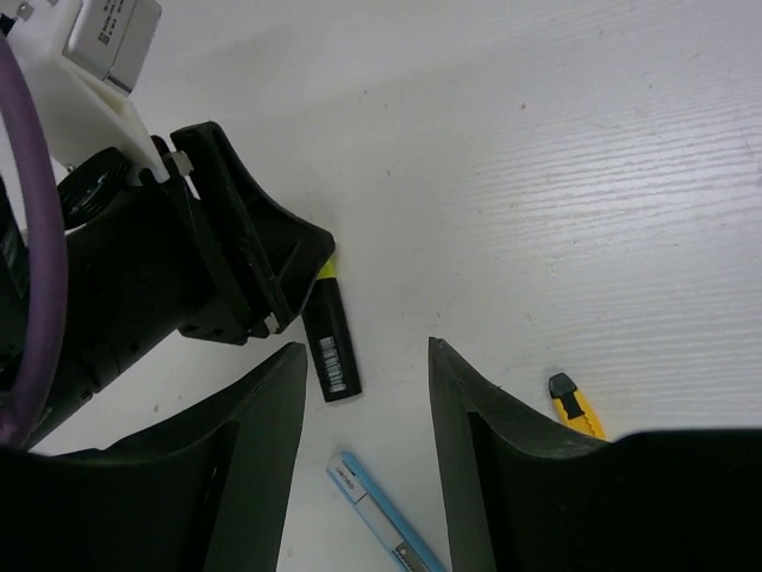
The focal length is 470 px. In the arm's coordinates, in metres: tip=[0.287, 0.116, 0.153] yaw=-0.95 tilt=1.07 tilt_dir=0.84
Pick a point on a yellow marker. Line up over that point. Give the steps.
Yellow marker: pixel (578, 416)
Spot straight below the gripper: (461, 355)
Gap right in the image ≈ 0.059 m
Gap up in the image ≈ -0.032 m
Image right, in the arm's axes = (cos(yaw), sin(yaw)) = (cos(-0.95), sin(-0.95)) = (0.582, -0.813)
Image up, in the arm's axes = (-sin(yaw), cos(yaw)) = (0.813, 0.582)
Move = gap right × image right + gap up × image up = 0.059 × (0.582, -0.813) + (-0.032) × (0.813, 0.582) = (0.008, -0.067) m
Target = tip + move = (0.287, 0.116) + (0.008, -0.067) = (0.295, 0.049) m
Distance to move = √(0.008² + (-0.067)²) = 0.067 m
Lined up before moving (within 0.02 m)? 0.067 ≥ 0.02, so no
